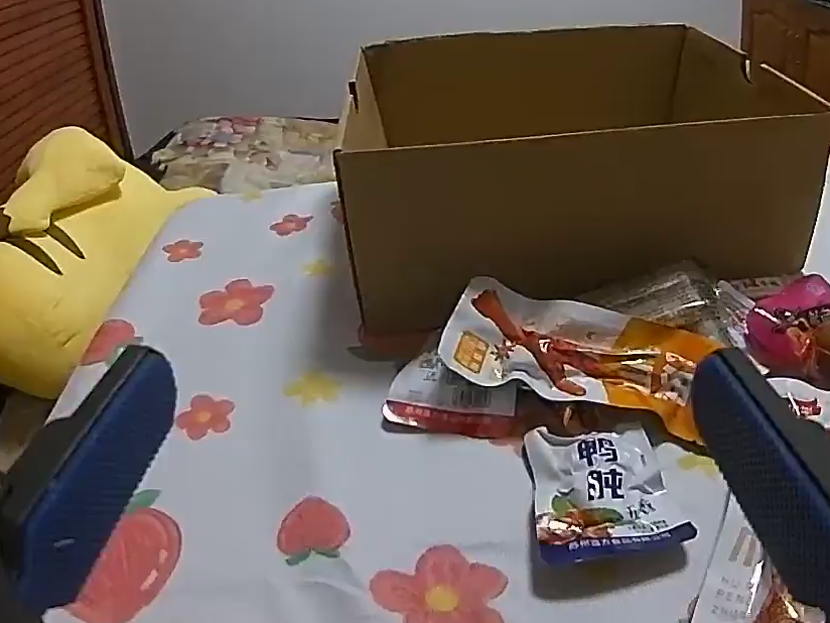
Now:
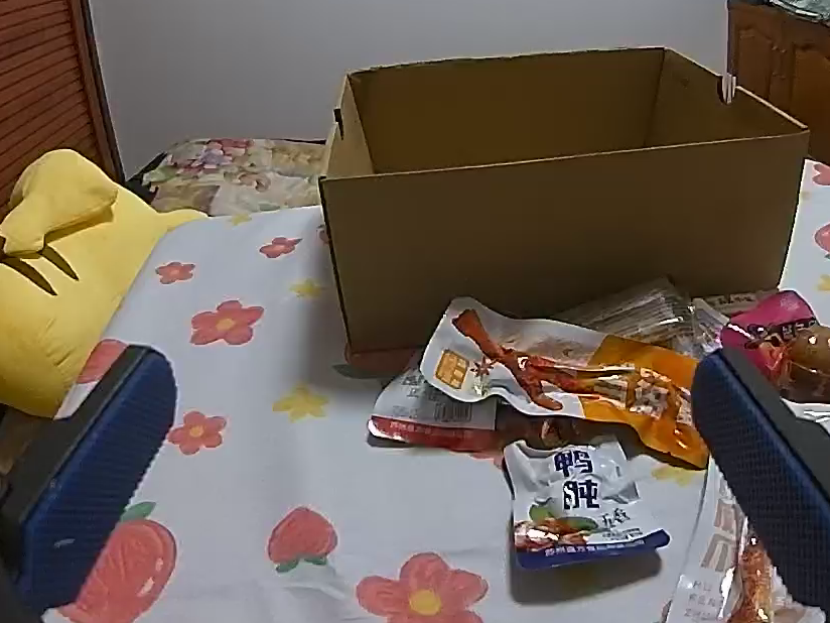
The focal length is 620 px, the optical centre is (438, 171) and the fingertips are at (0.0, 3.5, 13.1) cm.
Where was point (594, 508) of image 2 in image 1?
[619, 499]
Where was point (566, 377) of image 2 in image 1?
[589, 361]
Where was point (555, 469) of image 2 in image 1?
[578, 457]
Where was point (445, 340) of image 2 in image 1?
[464, 321]
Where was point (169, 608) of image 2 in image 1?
[173, 602]
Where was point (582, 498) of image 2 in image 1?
[607, 488]
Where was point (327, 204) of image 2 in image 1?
[342, 179]
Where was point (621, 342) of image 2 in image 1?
[646, 325]
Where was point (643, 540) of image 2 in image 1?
[669, 533]
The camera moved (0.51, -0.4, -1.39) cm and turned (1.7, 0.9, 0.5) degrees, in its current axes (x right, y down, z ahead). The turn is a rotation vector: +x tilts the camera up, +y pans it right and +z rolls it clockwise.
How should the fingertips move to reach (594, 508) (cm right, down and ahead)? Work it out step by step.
Match in image 1: (619, 499)
Lens distortion: too large to triangulate
Estimated depth: about 24.1 cm
Right of the camera: about 7.0 cm
Down from the camera: about 15.1 cm
From the fingertips = (right, down, depth) - fingertips = (7.0, 15.1, 24.1) - (0.0, 3.5, 13.1) = (7.0, 11.6, 11.0) cm
Would the fingertips close on that exact spot? no
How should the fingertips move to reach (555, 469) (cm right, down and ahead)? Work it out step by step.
Match in image 1: (578, 457)
Lens distortion: too large to triangulate
Estimated depth: about 26.2 cm
Right of the camera: about 5.5 cm
Down from the camera: about 13.9 cm
From the fingertips = (right, down, depth) - fingertips = (5.5, 13.9, 26.2) - (0.0, 3.5, 13.1) = (5.5, 10.4, 13.1) cm
Would the fingertips close on that exact spot? no
